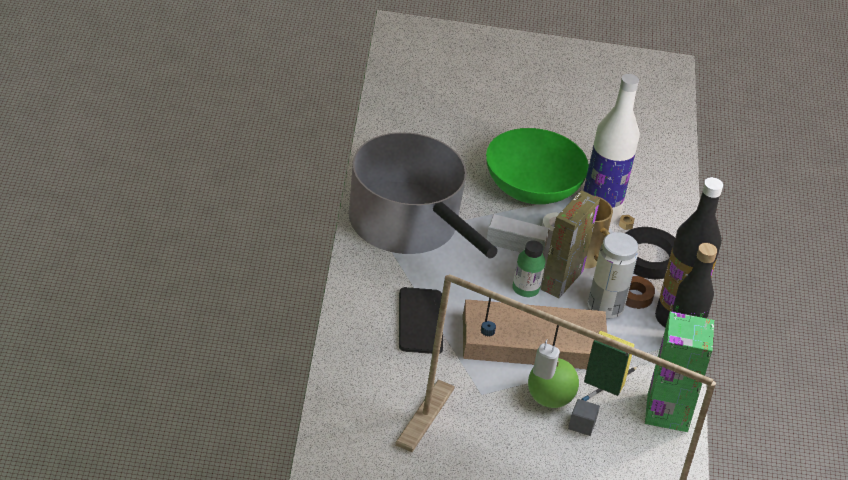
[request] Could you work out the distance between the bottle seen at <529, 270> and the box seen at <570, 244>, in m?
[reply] 0.09 m.
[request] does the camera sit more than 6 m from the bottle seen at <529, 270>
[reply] No.
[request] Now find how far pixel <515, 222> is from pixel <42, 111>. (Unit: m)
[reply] 1.80 m.
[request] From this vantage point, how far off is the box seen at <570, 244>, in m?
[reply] 3.25 m.
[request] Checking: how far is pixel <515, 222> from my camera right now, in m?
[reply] 3.41 m.
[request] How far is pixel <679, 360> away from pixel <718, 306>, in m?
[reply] 1.54 m.
